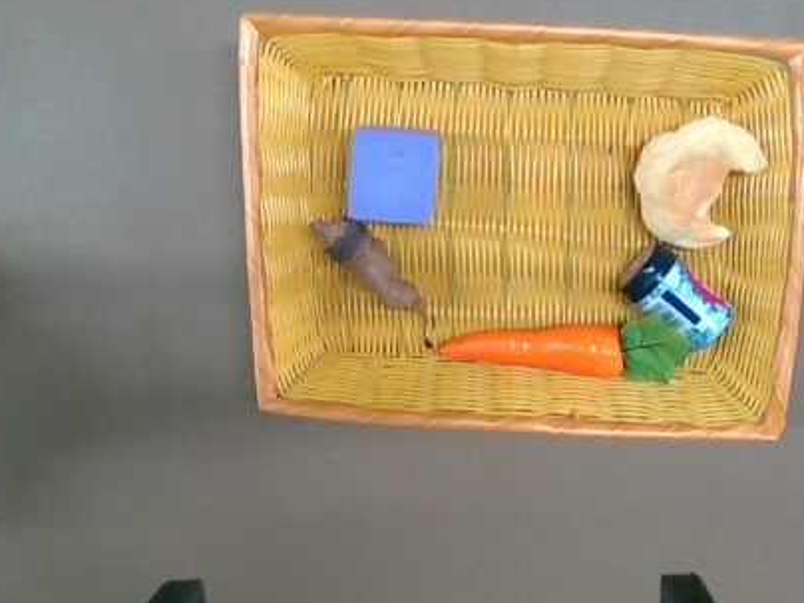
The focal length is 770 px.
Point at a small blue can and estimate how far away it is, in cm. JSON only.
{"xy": [677, 299], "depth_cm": 56.5}
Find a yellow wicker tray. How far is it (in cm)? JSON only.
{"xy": [275, 225], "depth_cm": 56.0}
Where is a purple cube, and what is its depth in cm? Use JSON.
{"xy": [395, 176], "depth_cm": 53.8}
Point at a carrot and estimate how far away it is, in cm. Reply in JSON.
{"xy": [534, 349], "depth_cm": 59.8}
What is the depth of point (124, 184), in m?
0.609
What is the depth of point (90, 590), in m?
0.669
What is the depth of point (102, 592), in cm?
67.0
